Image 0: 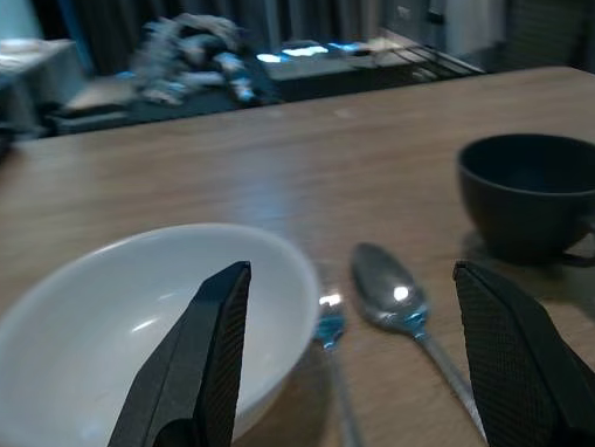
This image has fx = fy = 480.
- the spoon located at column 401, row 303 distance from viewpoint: 273 millimeters.
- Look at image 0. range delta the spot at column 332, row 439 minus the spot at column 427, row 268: -100 millimeters.
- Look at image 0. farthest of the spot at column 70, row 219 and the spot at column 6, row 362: The spot at column 70, row 219.
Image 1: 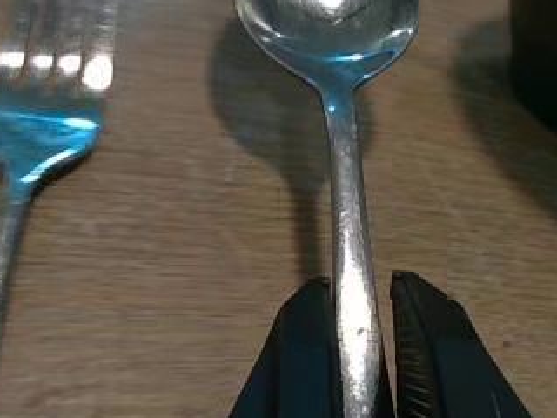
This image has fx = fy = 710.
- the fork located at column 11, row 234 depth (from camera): 120 millimeters.
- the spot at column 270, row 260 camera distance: 136 millimeters.
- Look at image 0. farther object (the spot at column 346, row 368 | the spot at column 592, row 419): The spot at column 346, row 368.
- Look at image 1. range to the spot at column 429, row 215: 155 millimeters.
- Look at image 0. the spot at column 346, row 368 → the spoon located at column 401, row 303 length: 56 millimeters.
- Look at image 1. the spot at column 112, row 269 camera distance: 124 millimeters.
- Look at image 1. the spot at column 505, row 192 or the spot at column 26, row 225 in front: The spot at column 26, row 225.
